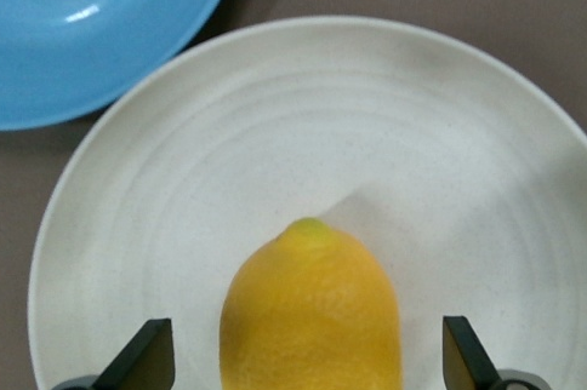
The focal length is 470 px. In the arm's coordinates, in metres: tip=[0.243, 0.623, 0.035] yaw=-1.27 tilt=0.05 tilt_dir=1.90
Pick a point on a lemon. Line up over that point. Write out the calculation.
Lemon: at (309, 323)
Spot straight below the gripper: (308, 326)
Gap right in the picture: about 0.002 m
Gap up in the picture: about 0.011 m
Picture right, in the arm's axes = (cos(yaw), sin(yaw)) = (cos(-1.27), sin(-1.27)) = (0.296, -0.955)
Picture up, in the arm's axes = (-sin(yaw), cos(yaw)) = (0.955, 0.296)
Move = gap right * picture right + gap up * picture up = 0.002 * (0.296, -0.955) + 0.011 * (0.955, 0.296) = (0.011, 0.001) m
New position = tip + move = (0.243, 0.623) + (0.011, 0.001) = (0.254, 0.624) m
Distance to move = sqrt(0.011^2 + 0.001^2) = 0.011 m
Already lined up (within 0.02 m)? 0.011 < 0.02, so yes
